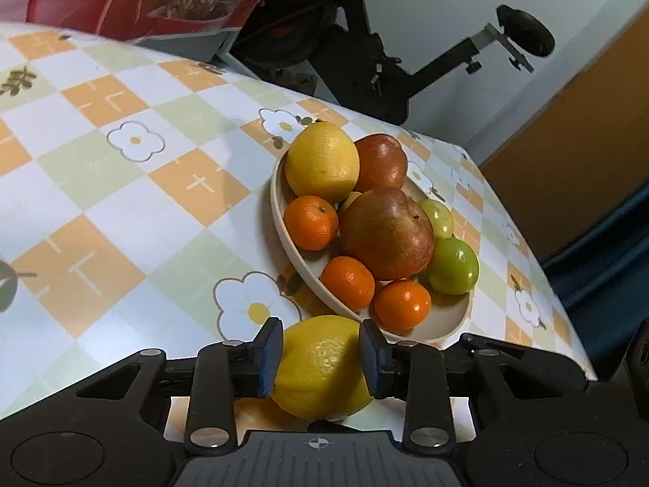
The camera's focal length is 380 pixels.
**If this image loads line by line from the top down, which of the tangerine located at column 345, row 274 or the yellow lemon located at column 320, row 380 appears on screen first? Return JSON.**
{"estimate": "the tangerine"}

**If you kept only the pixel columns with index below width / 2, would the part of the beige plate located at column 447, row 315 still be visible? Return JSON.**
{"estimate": "no"}

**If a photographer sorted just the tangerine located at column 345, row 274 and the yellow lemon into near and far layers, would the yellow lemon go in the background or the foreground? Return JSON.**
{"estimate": "the foreground"}

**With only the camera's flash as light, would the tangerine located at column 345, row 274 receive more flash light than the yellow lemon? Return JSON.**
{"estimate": "no"}

